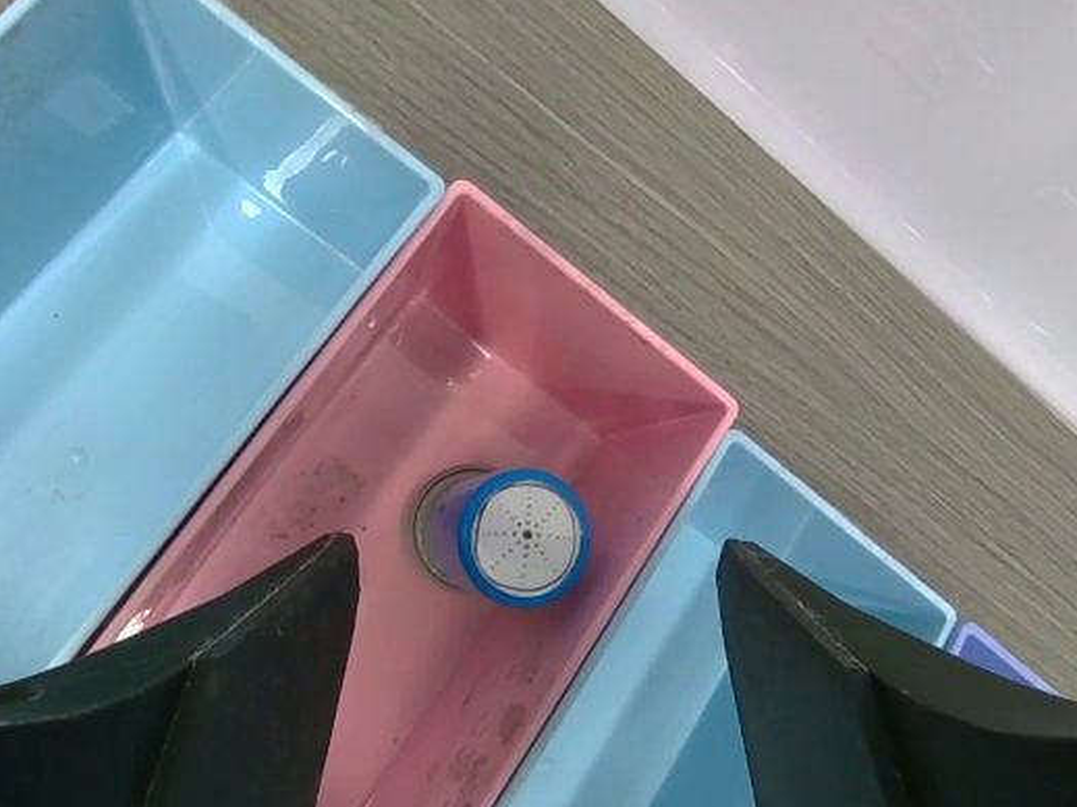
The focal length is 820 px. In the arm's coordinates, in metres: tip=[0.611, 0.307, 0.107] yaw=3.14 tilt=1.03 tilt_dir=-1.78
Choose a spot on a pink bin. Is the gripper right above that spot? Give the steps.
Pink bin: at (569, 374)
Where the gripper would land: (519, 555)
Gap right in the image ≈ 0.024 m
Gap up in the image ≈ 0.046 m
Image right, in the arm's axes = (cos(yaw), sin(yaw)) = (cos(3.14), sin(3.14)) = (-1.000, 0.002)
Image up, in the arm's axes = (-sin(yaw), cos(yaw)) = (-0.002, -1.000)
Move = gap right × image right + gap up × image up = 0.024 × (-1.000, 0.002) + 0.046 × (-0.002, -1.000) = (-0.024, -0.046) m
Target = tip + move = (0.611, 0.307) + (-0.024, -0.046) = (0.587, 0.261) m
Distance to move = √((-0.024)² + (-0.046)²) = 0.052 m
Lined up (within 0.02 m)? 0.052 ≥ 0.02, so no
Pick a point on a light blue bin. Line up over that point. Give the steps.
Light blue bin: at (92, 316)
Where the gripper would land: (519, 555)
Gap right in the image ≈ -0.089 m
Gap up in the image ≈ 0.057 m
Image right, in the arm's axes = (cos(yaw), sin(yaw)) = (cos(3.14), sin(3.14)) = (-1.000, 0.002)
Image up, in the arm's axes = (-sin(yaw), cos(yaw)) = (-0.002, -1.000)
Move = gap right × image right + gap up × image up = -0.089 × (-1.000, 0.002) + 0.057 × (-0.002, -1.000) = (0.089, -0.057) m
Target = tip + move = (0.611, 0.307) + (0.089, -0.057) = (0.700, 0.250) m
Distance to move = √(0.089² + (-0.057)²) = 0.106 m
Lined up before the move (within 0.02 m)? 0.106 ≥ 0.02, so no
